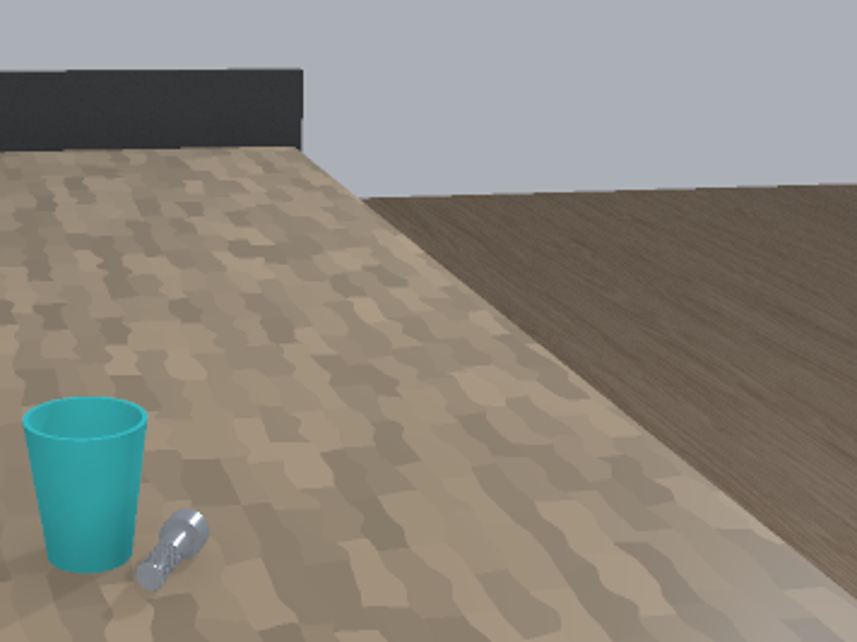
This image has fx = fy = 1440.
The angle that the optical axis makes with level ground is 17 deg.
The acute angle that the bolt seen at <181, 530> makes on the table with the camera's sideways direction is 79 deg.
